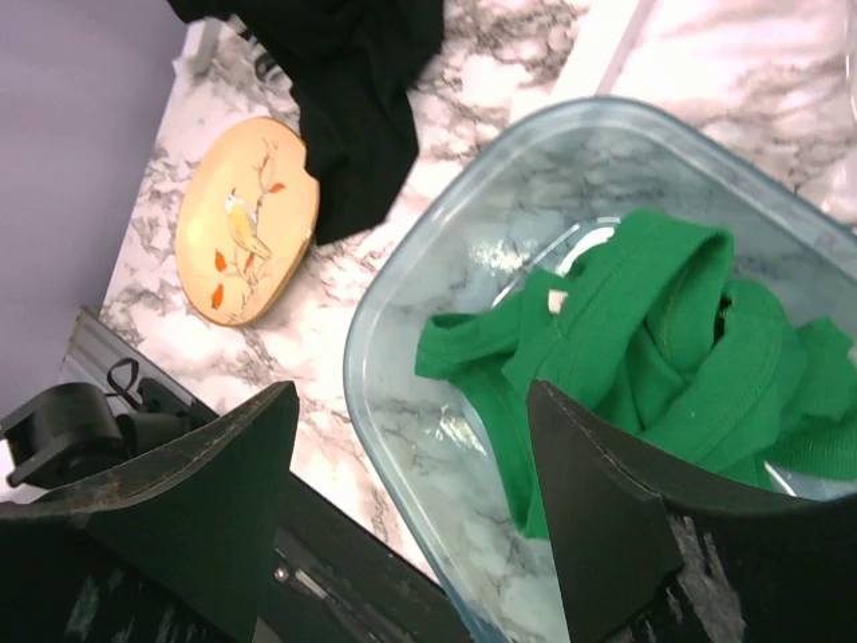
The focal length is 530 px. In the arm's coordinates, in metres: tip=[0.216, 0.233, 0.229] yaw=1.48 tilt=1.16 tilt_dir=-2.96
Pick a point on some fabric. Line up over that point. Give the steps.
Fabric: at (679, 351)
Where the gripper would land: (605, 413)
Gap right in the image ≈ 0.057 m
Gap up in the image ≈ 0.021 m
Image right, in the arm's axes = (cos(yaw), sin(yaw)) = (cos(1.48), sin(1.48)) = (0.091, 0.996)
Image up, in the arm's axes = (-sin(yaw), cos(yaw)) = (-0.996, 0.091)
Move = gap right · image right + gap up · image up = 0.057 · (0.091, 0.996) + 0.021 · (-0.996, 0.091) = (-0.016, 0.059) m
New position = tip + move = (0.216, 0.233) + (-0.016, 0.059) = (0.200, 0.292) m
Distance to move = √((-0.016)² + 0.059²) = 0.061 m
Lined up before moving (within 0.02 m)? 0.061 ≥ 0.02, so no
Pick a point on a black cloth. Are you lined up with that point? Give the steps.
Black cloth: at (352, 54)
Where the gripper would land: (605, 413)
Gap right in the image ≈ -0.168 m
Gap up in the image ≈ 0.296 m
Image right, in the arm's axes = (cos(yaw), sin(yaw)) = (cos(1.48), sin(1.48)) = (0.091, 0.996)
Image up, in the arm's axes = (-sin(yaw), cos(yaw)) = (-0.996, 0.091)
Move = gap right · image right + gap up · image up = -0.168 · (0.091, 0.996) + 0.296 · (-0.996, 0.091) = (-0.310, -0.140) m
New position = tip + move = (0.216, 0.233) + (-0.310, -0.140) = (-0.094, 0.093) m
Distance to move = √((-0.310)² + (-0.140)²) = 0.340 m
Lined up (within 0.02 m)? 0.340 ≥ 0.02, so no
